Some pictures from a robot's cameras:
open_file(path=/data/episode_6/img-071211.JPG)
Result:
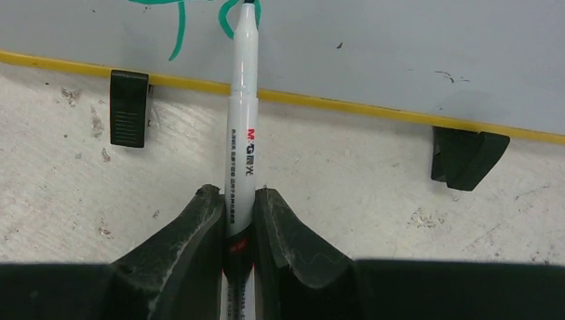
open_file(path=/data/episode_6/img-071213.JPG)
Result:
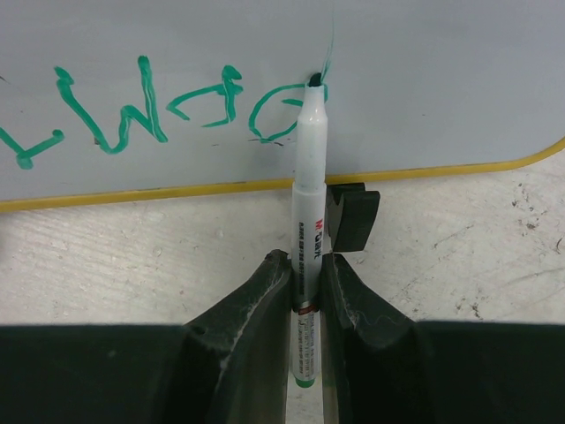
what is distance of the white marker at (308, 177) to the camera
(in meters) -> Approximately 0.111 m
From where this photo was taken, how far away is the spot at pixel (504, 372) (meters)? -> Approximately 0.028 m
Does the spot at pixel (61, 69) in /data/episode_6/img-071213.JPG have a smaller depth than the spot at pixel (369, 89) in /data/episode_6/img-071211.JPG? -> Yes
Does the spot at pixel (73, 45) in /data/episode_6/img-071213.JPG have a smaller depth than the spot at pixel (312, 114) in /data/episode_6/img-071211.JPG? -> Yes
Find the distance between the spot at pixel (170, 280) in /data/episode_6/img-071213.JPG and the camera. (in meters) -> Approximately 0.161 m
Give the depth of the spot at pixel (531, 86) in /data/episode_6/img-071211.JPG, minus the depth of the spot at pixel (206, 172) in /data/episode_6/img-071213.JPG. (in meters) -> 0.044 m
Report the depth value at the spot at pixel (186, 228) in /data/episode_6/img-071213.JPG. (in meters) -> Approximately 0.160 m
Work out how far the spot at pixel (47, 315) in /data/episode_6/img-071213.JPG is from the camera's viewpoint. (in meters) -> Approximately 0.158 m
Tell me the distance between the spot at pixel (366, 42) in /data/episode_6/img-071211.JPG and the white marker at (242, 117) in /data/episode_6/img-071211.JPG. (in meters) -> Approximately 0.055 m
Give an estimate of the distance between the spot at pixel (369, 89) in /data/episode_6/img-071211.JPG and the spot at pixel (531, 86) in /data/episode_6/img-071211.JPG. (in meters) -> Approximately 0.067 m
